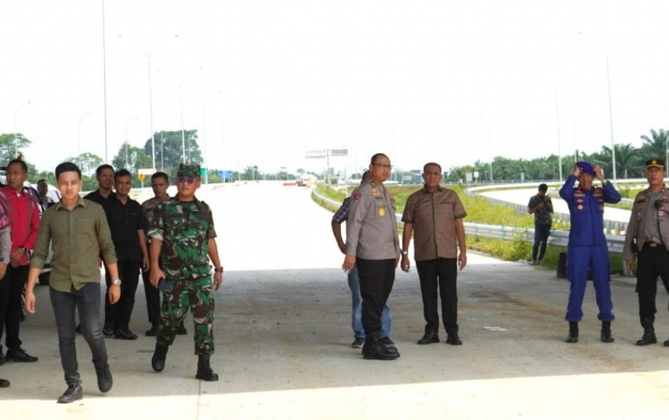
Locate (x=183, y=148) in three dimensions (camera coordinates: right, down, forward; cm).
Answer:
(-1096, -450, 7764)

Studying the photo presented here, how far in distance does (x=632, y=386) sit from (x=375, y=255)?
292cm

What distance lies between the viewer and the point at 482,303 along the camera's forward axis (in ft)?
50.7

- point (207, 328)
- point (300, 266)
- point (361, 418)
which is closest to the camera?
point (361, 418)

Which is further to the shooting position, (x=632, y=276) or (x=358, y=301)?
(x=632, y=276)

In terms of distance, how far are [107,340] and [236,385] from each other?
355 centimetres

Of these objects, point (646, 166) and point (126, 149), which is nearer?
point (646, 166)

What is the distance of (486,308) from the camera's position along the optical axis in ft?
48.5

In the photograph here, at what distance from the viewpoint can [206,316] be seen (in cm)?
921

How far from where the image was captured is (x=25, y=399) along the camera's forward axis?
28.7 ft

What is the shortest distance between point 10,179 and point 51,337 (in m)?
2.98

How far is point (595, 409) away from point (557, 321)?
5517 mm

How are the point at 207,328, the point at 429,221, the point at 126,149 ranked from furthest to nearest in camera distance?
1. the point at 126,149
2. the point at 429,221
3. the point at 207,328

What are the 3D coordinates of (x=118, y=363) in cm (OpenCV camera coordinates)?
(-210, 150, 1048)

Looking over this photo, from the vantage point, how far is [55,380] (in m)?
9.63

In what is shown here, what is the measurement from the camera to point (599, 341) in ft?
37.4

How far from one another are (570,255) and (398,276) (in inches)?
375

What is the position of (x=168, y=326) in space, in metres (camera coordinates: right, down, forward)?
(-1.46, 1.03, 9.45)

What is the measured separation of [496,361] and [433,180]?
7.01 feet

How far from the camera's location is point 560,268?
19.8m

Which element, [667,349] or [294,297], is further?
[294,297]

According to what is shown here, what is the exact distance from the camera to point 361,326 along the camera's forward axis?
37.2 feet

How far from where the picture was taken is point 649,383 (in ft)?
28.9
